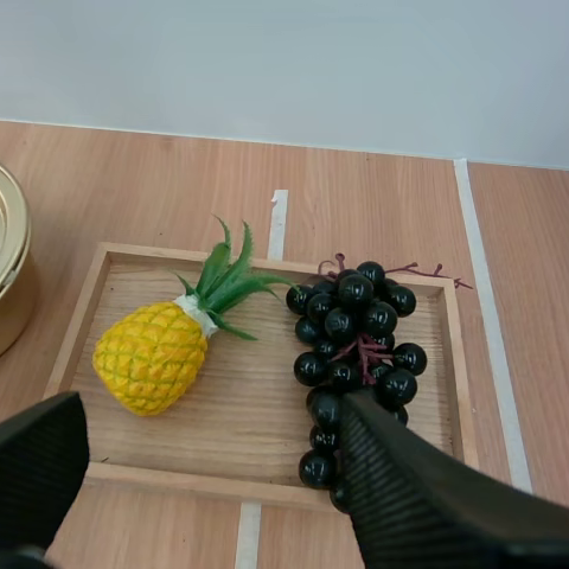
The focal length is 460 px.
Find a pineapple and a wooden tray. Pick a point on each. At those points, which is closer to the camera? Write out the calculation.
Pineapple: at (149, 355), depth ≈ 25.1 cm
Wooden tray: at (231, 439), depth ≈ 28.5 cm
Compare the depths: 25.1 < 28.5
Closer: pineapple
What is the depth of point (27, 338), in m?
0.325
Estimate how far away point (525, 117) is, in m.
0.391
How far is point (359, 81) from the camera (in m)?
0.374
